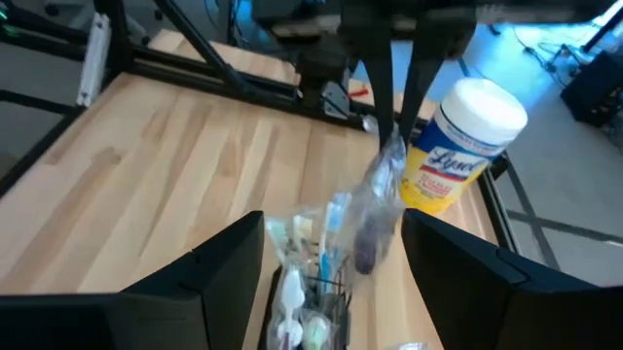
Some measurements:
> Can you tell me whether pixel (539, 71) or pixel (169, 108) is closer to the camera?
pixel (169, 108)
> How much distance separates the camera from pixel (124, 326)? Measure in centimeters. A rough figure will do. Digits only.
4
> I need to know: is pixel (51, 22) nearer the camera than pixel (510, 69) is? Reply YES or NO.
YES
> Guess how far pixel (115, 29) is from the lens. Measure in centimeters. A rough figure will do. Digits only.
53
> So is pixel (41, 66) further from the camera than 300 cm, would you say? Reply YES or NO.
NO
